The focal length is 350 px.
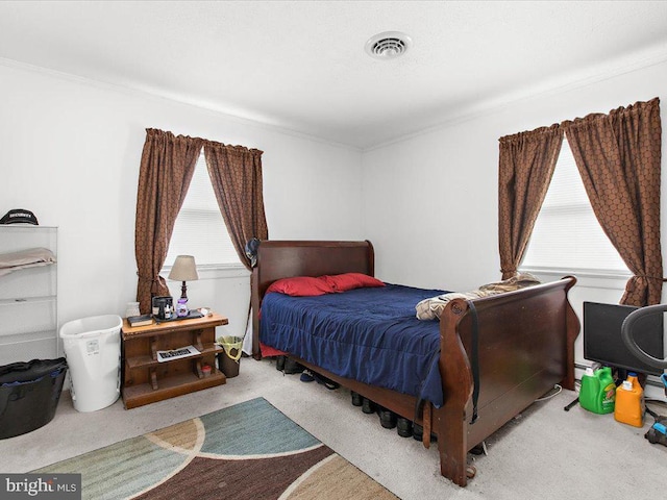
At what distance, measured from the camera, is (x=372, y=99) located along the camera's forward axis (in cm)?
340

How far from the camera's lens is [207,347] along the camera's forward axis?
10.0 feet

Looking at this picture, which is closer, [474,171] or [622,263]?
[622,263]

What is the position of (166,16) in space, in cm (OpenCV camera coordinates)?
(-104, -145, 216)

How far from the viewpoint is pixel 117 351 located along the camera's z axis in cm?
262

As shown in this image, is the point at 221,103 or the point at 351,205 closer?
the point at 221,103

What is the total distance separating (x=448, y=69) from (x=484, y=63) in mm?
262

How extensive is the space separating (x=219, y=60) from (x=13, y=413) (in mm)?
2755

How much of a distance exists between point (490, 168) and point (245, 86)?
2.50 metres

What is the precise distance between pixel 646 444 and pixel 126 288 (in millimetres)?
3964

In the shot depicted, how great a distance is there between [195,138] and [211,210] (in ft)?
2.42

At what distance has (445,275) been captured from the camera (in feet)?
12.9

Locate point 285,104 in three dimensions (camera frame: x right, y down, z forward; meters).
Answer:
(-0.49, -1.47, 3.51)

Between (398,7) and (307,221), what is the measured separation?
2.69 metres

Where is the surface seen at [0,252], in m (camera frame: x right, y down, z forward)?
(-2.48, 0.02, 2.59)

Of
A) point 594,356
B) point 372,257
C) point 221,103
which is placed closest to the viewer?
point 594,356

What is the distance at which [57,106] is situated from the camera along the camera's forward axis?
111 inches

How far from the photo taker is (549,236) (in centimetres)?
320

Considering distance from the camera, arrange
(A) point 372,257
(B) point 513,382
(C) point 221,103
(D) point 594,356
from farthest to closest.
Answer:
(A) point 372,257 > (C) point 221,103 > (D) point 594,356 > (B) point 513,382

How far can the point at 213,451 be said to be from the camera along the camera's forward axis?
79.2 inches

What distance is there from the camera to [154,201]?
3.14 metres

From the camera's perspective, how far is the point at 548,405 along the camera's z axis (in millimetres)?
2566

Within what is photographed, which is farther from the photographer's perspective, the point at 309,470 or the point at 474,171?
the point at 474,171
